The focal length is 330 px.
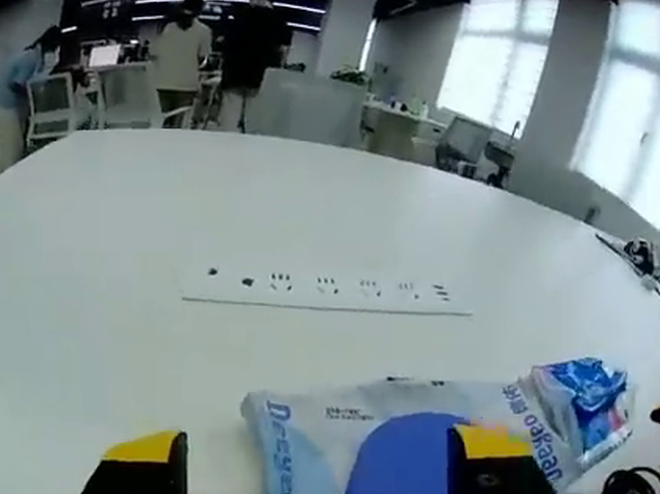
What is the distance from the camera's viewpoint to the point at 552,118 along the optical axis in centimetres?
222.4

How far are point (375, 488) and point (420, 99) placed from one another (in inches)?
199.18

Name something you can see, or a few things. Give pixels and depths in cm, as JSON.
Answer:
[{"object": "broad white table", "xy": [88, 308], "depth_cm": 20.4}, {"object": "long white power strip", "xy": [326, 287], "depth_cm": 29.6}]

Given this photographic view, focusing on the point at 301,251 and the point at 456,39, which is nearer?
the point at 301,251

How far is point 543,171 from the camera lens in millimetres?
1217

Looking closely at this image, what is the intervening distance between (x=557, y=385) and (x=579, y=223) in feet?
3.861

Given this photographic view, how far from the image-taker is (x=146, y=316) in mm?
215

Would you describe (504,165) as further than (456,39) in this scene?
No

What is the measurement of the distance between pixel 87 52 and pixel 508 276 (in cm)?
366.1

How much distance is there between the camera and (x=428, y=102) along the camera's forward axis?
4.230 metres

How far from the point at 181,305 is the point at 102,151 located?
19.45 inches

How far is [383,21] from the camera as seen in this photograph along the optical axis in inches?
217.08

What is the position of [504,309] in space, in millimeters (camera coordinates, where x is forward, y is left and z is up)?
(339, -201, -66)

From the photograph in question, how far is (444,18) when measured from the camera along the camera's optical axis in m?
3.804

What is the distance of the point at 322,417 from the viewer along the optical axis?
164 millimetres

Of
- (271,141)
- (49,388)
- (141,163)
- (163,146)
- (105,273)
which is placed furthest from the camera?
(271,141)

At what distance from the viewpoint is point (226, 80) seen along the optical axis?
2.144m

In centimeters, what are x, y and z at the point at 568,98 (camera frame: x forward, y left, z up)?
(203.4, -198.1, 132.2)
